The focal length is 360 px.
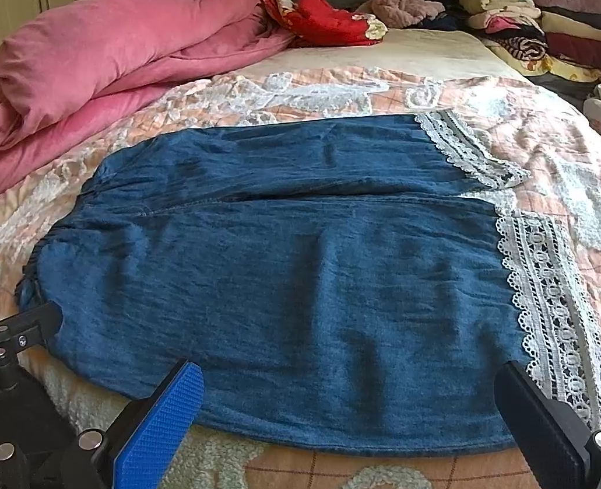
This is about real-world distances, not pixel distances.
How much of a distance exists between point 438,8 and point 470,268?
1.774 m

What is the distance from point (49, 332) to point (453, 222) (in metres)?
0.298

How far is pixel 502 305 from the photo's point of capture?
0.216m

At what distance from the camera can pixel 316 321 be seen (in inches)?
9.04

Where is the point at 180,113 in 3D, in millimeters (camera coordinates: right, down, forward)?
(-214, -229, 577)

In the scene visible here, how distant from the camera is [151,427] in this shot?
77 millimetres

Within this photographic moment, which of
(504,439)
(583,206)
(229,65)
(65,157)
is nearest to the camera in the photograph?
(504,439)

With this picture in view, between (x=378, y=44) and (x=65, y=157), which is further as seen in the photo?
(x=378, y=44)

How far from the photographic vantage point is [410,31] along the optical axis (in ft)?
4.365

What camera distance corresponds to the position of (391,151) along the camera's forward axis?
40.5 cm

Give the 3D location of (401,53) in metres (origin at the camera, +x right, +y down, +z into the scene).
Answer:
(0.281, -0.569, 0.924)

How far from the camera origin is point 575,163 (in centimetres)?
35.2

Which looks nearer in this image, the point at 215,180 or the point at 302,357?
the point at 302,357

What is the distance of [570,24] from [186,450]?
77.97 inches

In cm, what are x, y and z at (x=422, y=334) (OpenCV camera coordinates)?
(7.6, 5.7, 21.1)

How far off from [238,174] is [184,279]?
14.5 cm

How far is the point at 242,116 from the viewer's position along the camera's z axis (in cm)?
50.5

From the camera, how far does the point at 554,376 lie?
0.556 ft

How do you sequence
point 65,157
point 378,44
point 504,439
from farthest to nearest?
point 378,44, point 65,157, point 504,439

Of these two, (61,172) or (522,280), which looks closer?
(522,280)

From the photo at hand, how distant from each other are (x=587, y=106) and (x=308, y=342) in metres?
1.643

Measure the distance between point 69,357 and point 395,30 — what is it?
164.4 cm

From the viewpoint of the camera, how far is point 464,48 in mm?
1025
